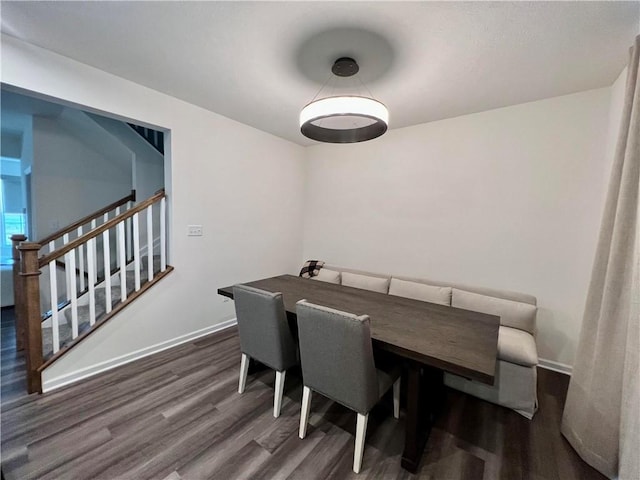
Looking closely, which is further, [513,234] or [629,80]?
[513,234]

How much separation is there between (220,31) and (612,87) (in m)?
3.08

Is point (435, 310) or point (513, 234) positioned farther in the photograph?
point (513, 234)

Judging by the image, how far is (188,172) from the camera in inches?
111

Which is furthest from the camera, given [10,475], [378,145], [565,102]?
[378,145]

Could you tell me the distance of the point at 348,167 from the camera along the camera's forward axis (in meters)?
3.78

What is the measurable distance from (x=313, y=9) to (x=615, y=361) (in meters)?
2.57

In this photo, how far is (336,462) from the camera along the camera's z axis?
153 centimetres

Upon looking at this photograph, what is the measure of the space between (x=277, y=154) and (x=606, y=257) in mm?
3490

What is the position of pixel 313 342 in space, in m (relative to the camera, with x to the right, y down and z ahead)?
(-0.04, 0.60, 1.56)

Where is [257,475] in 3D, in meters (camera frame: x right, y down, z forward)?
(-0.34, 1.27, 1.44)

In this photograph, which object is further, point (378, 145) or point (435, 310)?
point (378, 145)

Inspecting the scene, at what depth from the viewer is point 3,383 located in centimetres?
210

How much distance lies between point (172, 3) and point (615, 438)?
3.41 m

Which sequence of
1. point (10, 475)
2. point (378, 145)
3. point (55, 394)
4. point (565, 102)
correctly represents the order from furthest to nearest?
point (378, 145), point (565, 102), point (55, 394), point (10, 475)

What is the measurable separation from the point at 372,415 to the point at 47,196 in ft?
16.3

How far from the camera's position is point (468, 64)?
197 cm

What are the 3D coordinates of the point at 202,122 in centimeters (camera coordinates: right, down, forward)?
(-129, -129, 292)

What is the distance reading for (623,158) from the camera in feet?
5.17

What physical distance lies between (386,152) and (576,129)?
5.84 feet

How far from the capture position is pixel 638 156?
1456 mm

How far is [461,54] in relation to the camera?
73.0 inches

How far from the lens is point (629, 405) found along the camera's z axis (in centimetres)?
130
